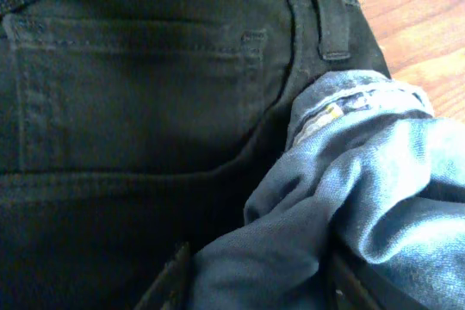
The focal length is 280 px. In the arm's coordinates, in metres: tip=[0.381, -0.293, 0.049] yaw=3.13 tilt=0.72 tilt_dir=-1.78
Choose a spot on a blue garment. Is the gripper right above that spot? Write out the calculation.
Blue garment: pixel (416, 182)
Where the gripper would land: (248, 254)
Gap right in the picture ≈ 0.047 m
Gap up in the picture ≈ 0.023 m
Picture right, in the arm's axes = (cos(yaw), sin(yaw)) = (cos(3.13), sin(3.13)) = (-1.000, 0.012)
Picture up, in the arm's axes = (-sin(yaw), cos(yaw)) = (-0.012, -1.000)
Move = gap right * picture right + gap up * picture up = 0.047 * (-1.000, 0.012) + 0.023 * (-0.012, -1.000) = (-0.047, -0.022) m
Target = tip + move = (0.381, -0.293) + (-0.047, -0.022) = (0.334, -0.315) m
Distance to move = sqrt((-0.047)^2 + (-0.022)^2) = 0.052 m
Lined up (within 0.02 m)? 0.052 >= 0.02, so no
